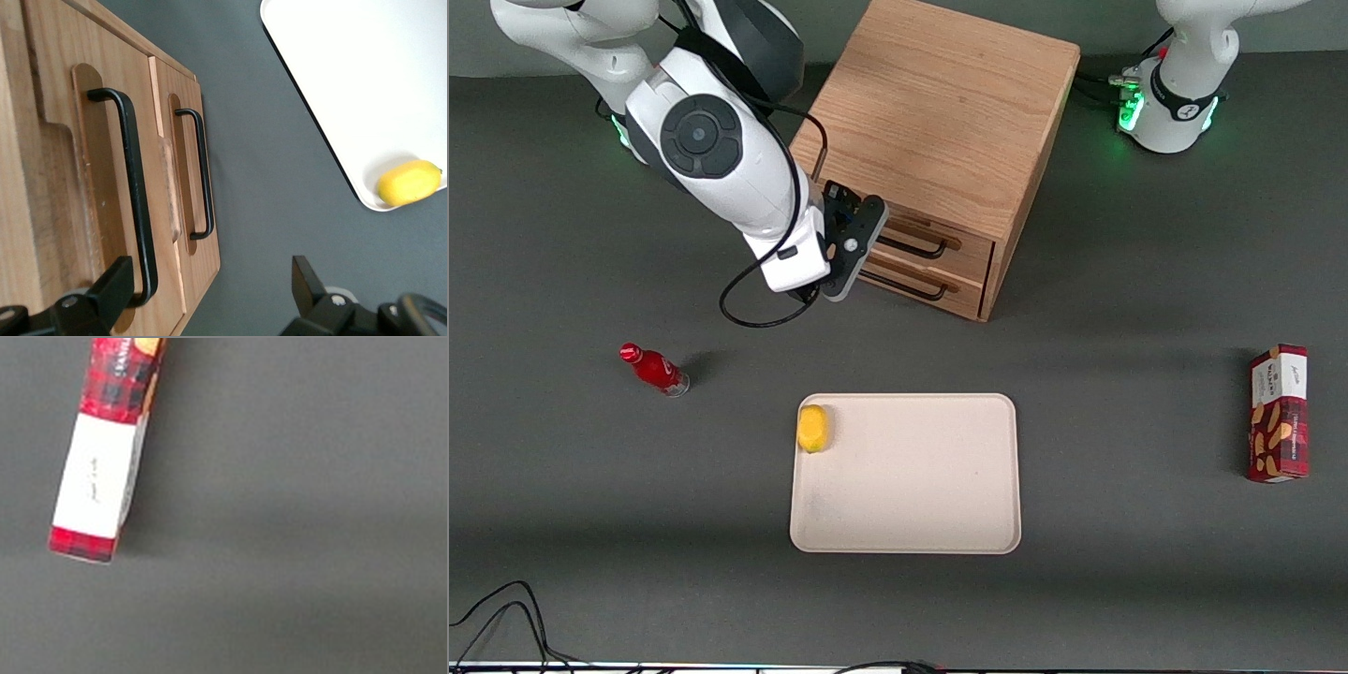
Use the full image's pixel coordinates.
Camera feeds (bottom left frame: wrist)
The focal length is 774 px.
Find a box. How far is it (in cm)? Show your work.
Pixel: (122, 390)
Edges: (85, 381), (154, 396)
Size in the image = sqrt((154 - 85)^2 + (396 - 381)^2) = 71 px
Actual size: about 4.4 cm
Depth = focal length * actual size / size in the image = 774 * 4.4 / 71 = 48.0 cm
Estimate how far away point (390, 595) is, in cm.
57.2
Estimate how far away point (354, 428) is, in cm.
54.8
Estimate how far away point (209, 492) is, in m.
0.56
